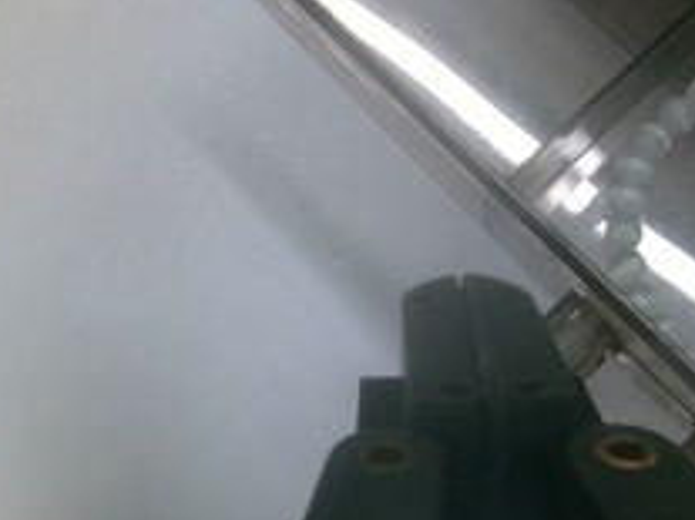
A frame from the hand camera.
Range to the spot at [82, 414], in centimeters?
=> Around 20.0 centimeters.
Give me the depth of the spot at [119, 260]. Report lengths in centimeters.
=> Around 21.1 centimeters.
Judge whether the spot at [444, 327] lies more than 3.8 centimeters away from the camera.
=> Yes.
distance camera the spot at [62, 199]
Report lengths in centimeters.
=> Around 22.1 centimeters.
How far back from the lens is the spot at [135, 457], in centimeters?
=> Around 19.3 centimeters.
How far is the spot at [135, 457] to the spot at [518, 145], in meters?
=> Around 0.131 meters.
